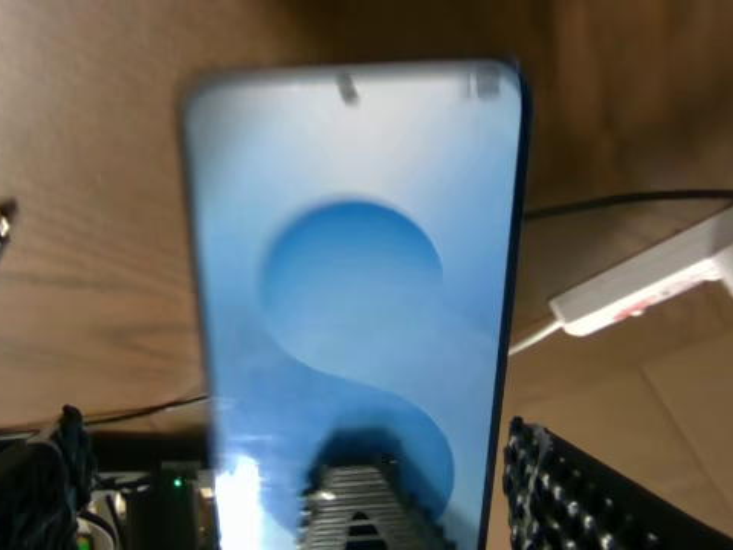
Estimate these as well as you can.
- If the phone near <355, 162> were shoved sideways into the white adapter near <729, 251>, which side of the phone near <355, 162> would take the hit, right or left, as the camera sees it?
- Right.
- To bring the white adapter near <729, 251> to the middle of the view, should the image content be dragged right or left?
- Left.
